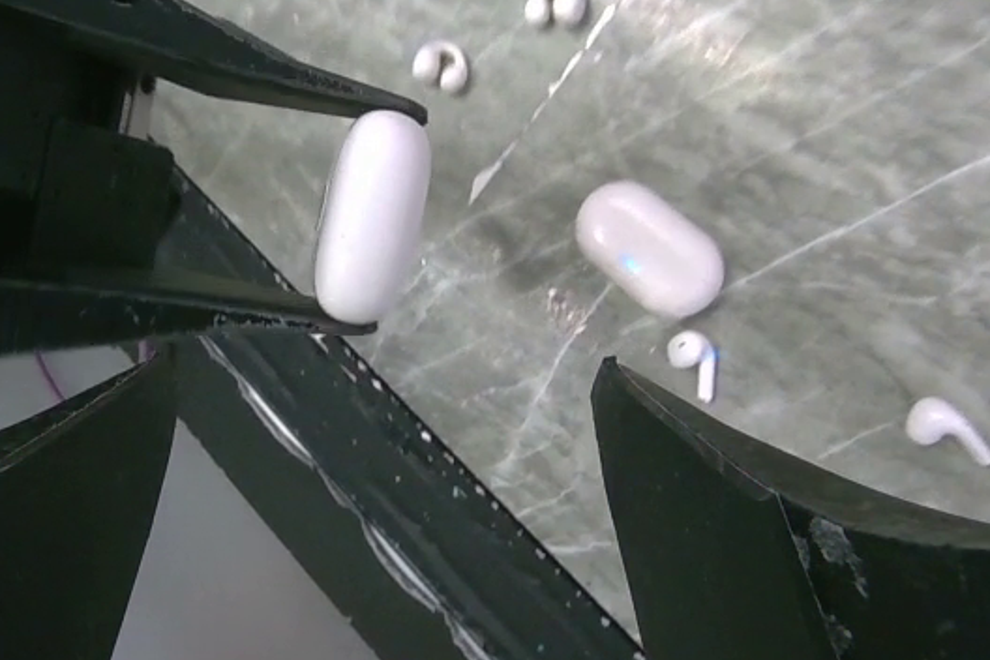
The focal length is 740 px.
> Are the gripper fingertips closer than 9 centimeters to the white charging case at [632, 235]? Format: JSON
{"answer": false}
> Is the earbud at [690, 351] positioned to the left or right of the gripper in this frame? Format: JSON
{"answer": "right"}
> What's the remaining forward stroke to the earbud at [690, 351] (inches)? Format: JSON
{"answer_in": 3.8}
